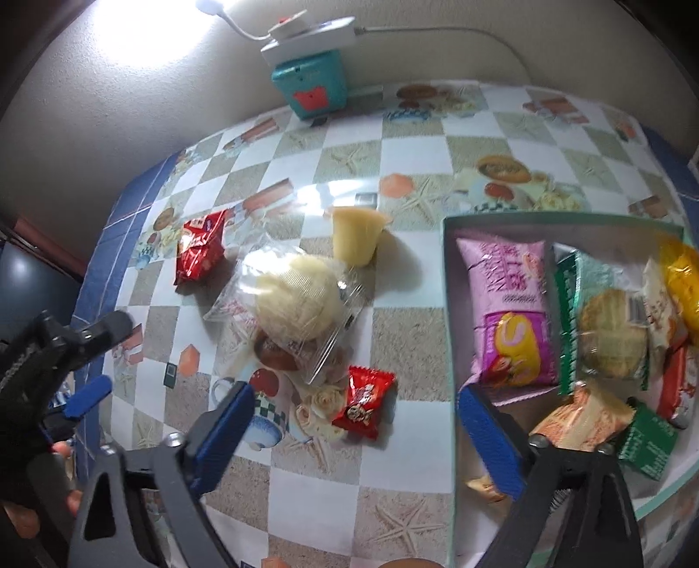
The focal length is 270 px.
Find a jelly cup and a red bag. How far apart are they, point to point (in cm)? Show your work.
Jelly cup: at (356, 235), depth ≈ 17.5 cm
Red bag: at (201, 248), depth ≈ 20.2 cm
Difference in the image plane ≈ 13.4 cm
Depth difference = 20.2 - 17.5 = 2.7 cm
Straight-line distance = √(difference in the image plane² + depth difference²) = √(13.4² + 2.7²) = 13.7 cm
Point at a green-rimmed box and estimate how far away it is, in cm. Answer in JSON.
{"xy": [559, 216], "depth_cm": 14.3}
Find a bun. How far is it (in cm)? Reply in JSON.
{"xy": [297, 301], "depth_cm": 16.1}
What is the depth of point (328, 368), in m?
0.180
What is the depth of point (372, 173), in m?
0.227
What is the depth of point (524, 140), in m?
0.200
